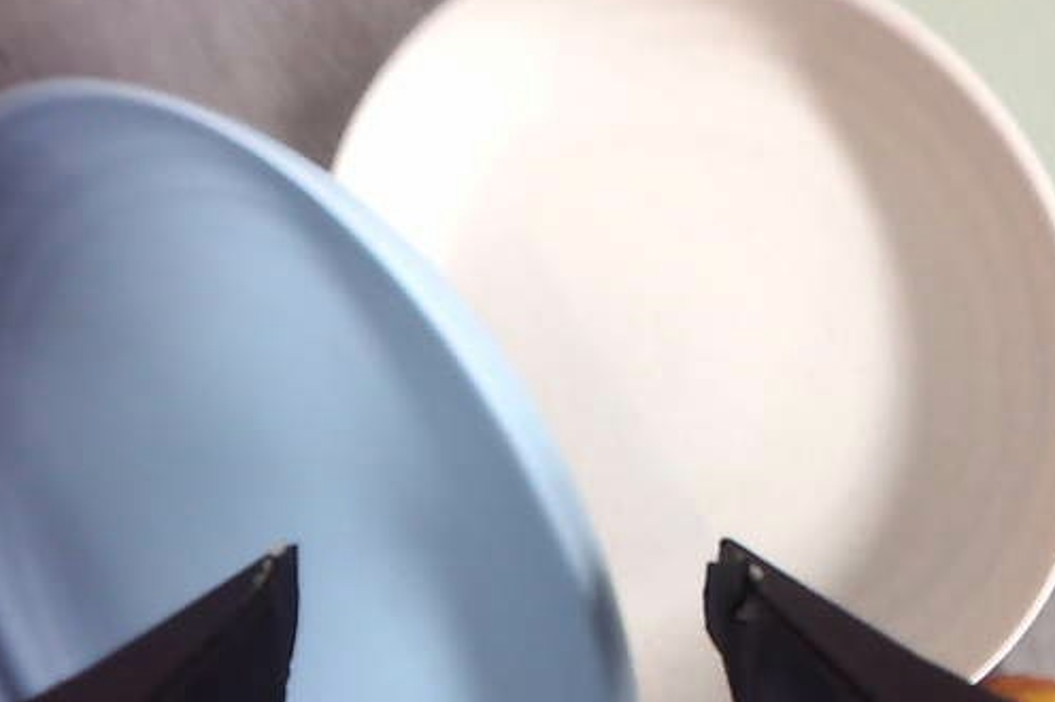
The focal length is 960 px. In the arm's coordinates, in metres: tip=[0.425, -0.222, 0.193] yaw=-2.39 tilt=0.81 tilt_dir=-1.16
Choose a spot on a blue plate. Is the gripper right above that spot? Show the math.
Blue plate: pixel (194, 445)
Spot straight below the gripper: (400, 636)
Gap right in the image ≈ -0.042 m
Gap up in the image ≈ 0.040 m
Image right, in the arm's axes = (cos(yaw), sin(yaw)) = (cos(-2.39), sin(-2.39)) = (-0.731, -0.683)
Image up, in the arm's axes = (-sin(yaw), cos(yaw)) = (0.683, -0.731)
Move = gap right * image right + gap up * image up = -0.042 * (-0.731, -0.683) + 0.040 * (0.683, -0.731) = (0.058, -0.001) m
Target = tip + move = (0.425, -0.222) + (0.058, -0.001) = (0.483, -0.223) m
Length of the move = sqrt(0.058^2 + (-0.001)^2) = 0.058 m
Lined up (within 0.02 m)? 0.058 >= 0.02, so no
